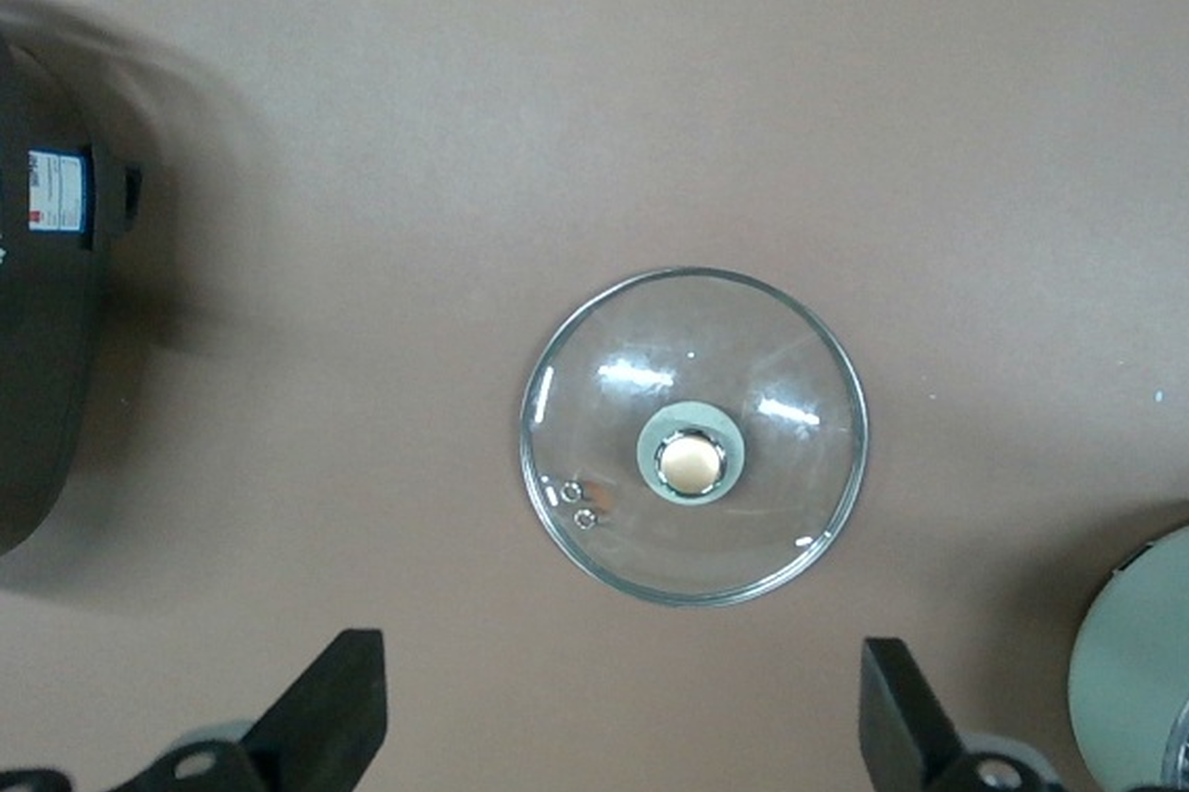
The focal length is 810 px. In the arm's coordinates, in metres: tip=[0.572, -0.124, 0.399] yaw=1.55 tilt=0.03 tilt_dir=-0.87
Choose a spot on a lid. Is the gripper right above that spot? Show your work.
Lid: at (694, 427)
Where the gripper would land: (673, 407)
Gap right in the picture ≈ 0.013 m
Gap up in the picture ≈ -0.011 m
Picture right, in the arm's axes = (cos(yaw), sin(yaw)) = (cos(1.55), sin(1.55)) = (0.021, 1.000)
Picture up, in the arm's axes = (-sin(yaw), cos(yaw)) = (-1.000, 0.021)
Move = gap right × picture right + gap up × picture up = 0.013 × (0.021, 1.000) + (-0.011) × (-1.000, 0.021) = (0.011, 0.013) m
New position = tip + move = (0.572, -0.124) + (0.011, 0.013) = (0.583, -0.111) m
Length of the move = √(0.011² + 0.013²) = 0.017 m
Lined up (within 0.02 m)? 0.017 < 0.02, so yes
